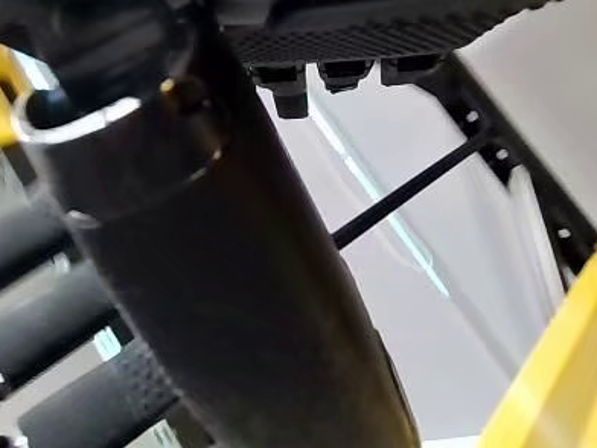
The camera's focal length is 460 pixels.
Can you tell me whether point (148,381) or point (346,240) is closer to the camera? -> Point (148,381).
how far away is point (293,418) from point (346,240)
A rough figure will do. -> 0.31 m.
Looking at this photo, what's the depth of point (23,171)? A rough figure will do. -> 0.25 m.
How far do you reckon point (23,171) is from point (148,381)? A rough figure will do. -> 0.18 m.
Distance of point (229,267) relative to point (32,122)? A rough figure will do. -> 0.03 m.
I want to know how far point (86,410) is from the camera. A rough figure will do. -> 0.13 m.
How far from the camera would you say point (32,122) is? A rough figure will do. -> 0.05 m.
